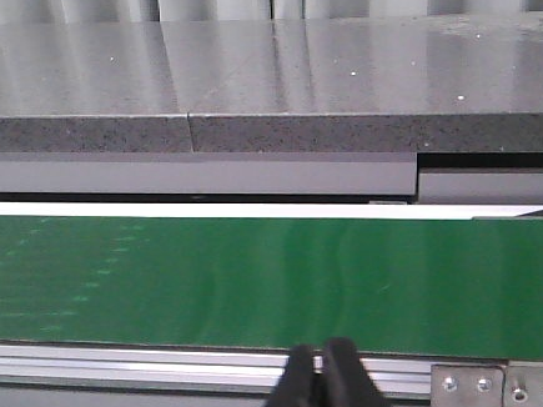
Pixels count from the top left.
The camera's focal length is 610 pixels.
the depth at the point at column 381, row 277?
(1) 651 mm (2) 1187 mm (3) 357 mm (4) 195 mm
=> (3)
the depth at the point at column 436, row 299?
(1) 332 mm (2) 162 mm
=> (1)
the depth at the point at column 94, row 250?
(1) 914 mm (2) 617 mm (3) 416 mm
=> (3)
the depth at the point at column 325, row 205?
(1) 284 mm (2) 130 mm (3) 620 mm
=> (3)
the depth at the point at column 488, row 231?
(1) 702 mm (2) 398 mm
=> (2)
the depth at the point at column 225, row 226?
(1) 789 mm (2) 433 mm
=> (2)
